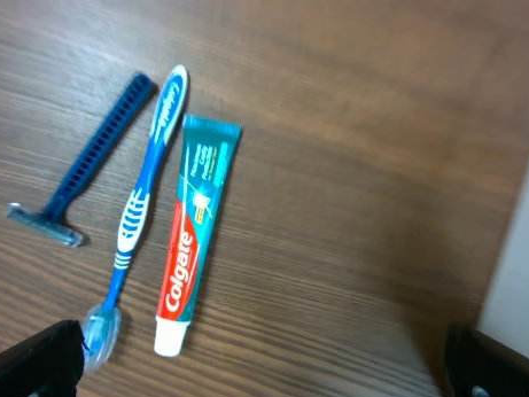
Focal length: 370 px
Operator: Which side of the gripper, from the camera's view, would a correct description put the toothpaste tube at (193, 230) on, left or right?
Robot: left
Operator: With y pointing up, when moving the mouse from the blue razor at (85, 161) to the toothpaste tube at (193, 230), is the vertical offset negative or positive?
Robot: negative
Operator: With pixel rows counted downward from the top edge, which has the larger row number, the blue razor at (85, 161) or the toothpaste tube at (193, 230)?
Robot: the toothpaste tube
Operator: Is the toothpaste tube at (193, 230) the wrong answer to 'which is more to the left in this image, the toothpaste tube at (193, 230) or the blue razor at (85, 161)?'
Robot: yes
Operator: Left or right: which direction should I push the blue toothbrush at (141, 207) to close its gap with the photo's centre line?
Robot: right
